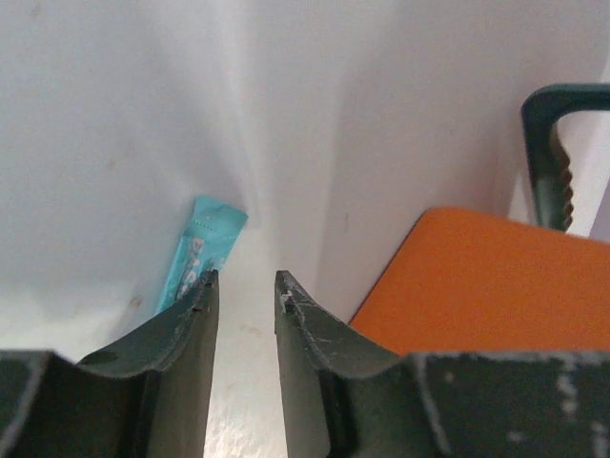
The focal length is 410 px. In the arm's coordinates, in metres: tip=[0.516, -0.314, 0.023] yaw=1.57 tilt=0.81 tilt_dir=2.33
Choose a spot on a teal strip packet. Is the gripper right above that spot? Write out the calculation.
Teal strip packet: at (207, 243)
Spot straight below the gripper: (228, 273)
Offset right in the image ≈ -0.010 m
Offset up in the image ≈ 0.015 m
Image right, in the arm's axes = (cos(yaw), sin(yaw)) = (cos(1.57), sin(1.57)) = (0.001, 1.000)
Image up, in the arm's axes = (-sin(yaw), cos(yaw)) = (-1.000, 0.001)
Move = offset right × image right + offset up × image up = -0.010 × (0.001, 1.000) + 0.015 × (-1.000, 0.001) = (-0.015, -0.010) m
Target = tip + move = (0.516, -0.314) + (-0.015, -0.010) = (0.501, -0.324) m
Length of the move = √((-0.015)² + (-0.010)²) = 0.018 m
Lined up (within 0.02 m)? 0.018 < 0.02, so yes
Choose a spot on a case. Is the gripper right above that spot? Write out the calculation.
Case: at (507, 277)
Spot straight below the gripper: (228, 273)
Offset right in the image ≈ 0.117 m
Offset up in the image ≈ -0.016 m
Image right, in the arm's axes = (cos(yaw), sin(yaw)) = (cos(1.57), sin(1.57)) = (0.001, 1.000)
Image up, in the arm's axes = (-sin(yaw), cos(yaw)) = (-1.000, 0.001)
Move = offset right × image right + offset up × image up = 0.117 × (0.001, 1.000) + (-0.016) × (-1.000, 0.001) = (0.016, 0.117) m
Target = tip + move = (0.516, -0.314) + (0.016, 0.117) = (0.532, -0.197) m
Length of the move = √(0.016² + 0.117²) = 0.118 m
Lined up (within 0.02 m)? 0.118 ≥ 0.02, so no
